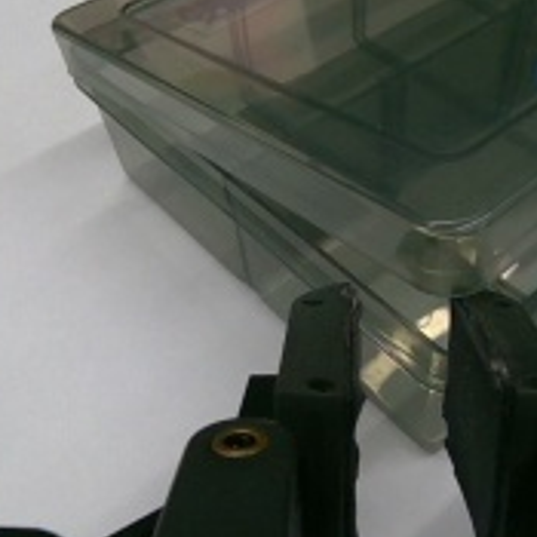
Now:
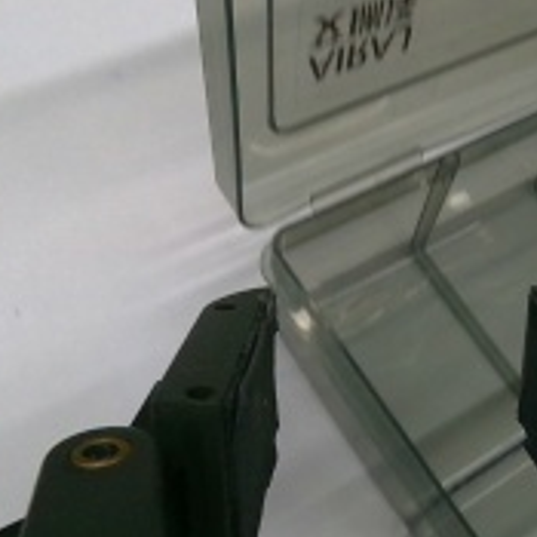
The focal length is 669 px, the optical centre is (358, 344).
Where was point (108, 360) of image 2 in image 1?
out of view
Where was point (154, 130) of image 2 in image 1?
[16, 65]
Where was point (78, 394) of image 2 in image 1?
out of view
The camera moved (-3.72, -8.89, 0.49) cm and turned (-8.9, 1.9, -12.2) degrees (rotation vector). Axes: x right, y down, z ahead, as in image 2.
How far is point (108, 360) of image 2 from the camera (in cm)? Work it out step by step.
In image 1: out of view, so can't triangulate
Estimated depth ≈ 16.9 cm
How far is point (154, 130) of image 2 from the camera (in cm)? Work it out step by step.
In image 1: (16, 65)
Lens distortion: small
Corrected for the turn = (16, 65) rotated by (8.9, -1.9, 12.2) degrees = (41, -151)
Disparity in y = -151 - 130 = -281 px
Pixels from centre = -151 - 344 = -495 px
Depth = (focal length · move down - pixels from centre · move ahead) / disparity = (669 · (-8.89) - (-495) · 0.49) / (-281) = (-5947.41 - (-242.55)) / (-281) = -5704.86 / (-281) = 20.3 cm
